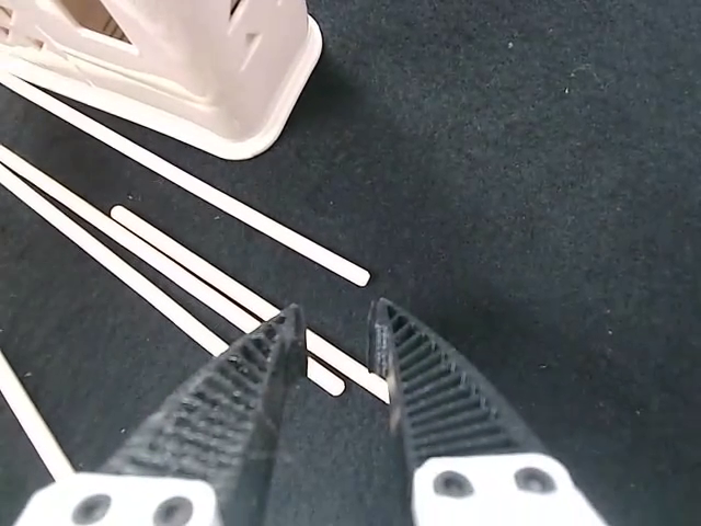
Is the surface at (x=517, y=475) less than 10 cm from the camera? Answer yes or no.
yes
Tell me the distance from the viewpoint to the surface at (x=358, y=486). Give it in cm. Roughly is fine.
17 cm
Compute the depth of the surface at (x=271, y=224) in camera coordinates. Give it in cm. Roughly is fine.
20 cm
